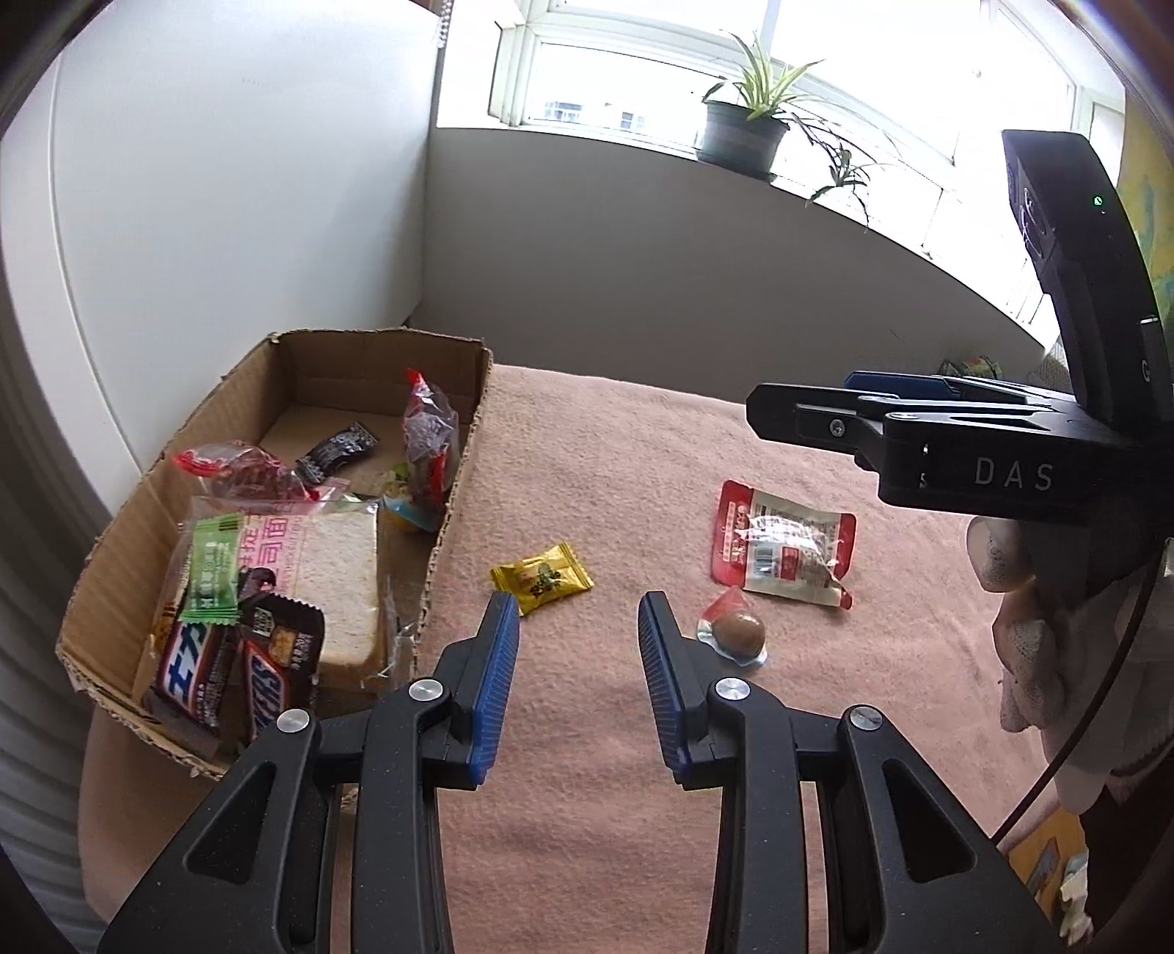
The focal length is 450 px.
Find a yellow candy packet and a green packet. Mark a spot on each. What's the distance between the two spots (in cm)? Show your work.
Yellow candy packet: at (541, 577), depth ≈ 21.8 cm
Green packet: at (211, 569), depth ≈ 12.3 cm
Offset across the image ≈ 11.7 cm
Depth offset = 21.8 − 12.3 = 9.5 cm
Straight-line distance = √(offset across the image² + depth offset²) = √(11.7² + 9.5²) = 15.1 cm
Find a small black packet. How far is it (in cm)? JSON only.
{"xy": [338, 448], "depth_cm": 24.5}
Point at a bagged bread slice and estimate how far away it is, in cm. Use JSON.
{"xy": [331, 566], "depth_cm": 16.9}
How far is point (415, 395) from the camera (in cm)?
22.8
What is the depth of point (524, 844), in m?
0.135
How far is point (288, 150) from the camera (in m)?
0.235
